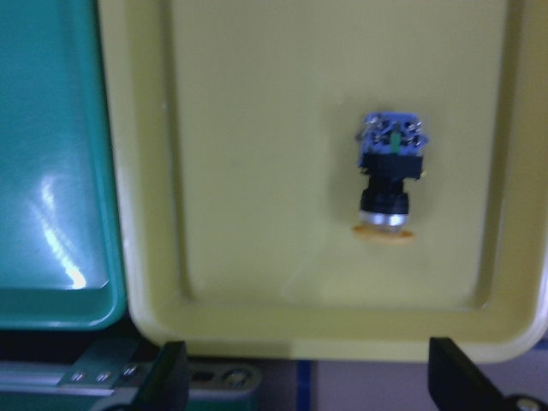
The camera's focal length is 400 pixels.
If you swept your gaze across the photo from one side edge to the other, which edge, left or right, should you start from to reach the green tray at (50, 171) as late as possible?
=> right
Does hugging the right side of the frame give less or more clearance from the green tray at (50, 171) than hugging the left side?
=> more
